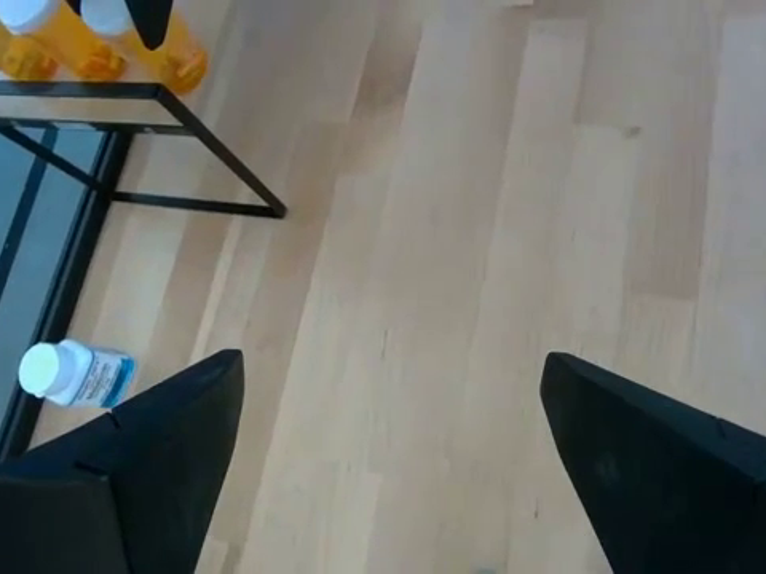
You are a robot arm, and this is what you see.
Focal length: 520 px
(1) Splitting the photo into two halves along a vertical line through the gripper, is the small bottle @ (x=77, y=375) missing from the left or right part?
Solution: right
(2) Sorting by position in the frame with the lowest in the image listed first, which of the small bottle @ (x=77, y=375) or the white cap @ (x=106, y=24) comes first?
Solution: the small bottle
